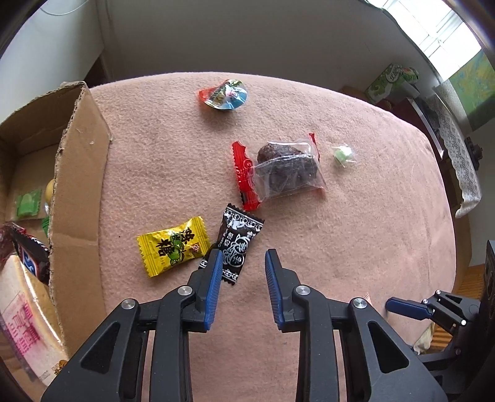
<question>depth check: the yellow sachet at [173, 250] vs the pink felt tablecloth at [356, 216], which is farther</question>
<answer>the pink felt tablecloth</answer>
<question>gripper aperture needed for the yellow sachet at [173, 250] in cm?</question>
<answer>2.4 cm</answer>
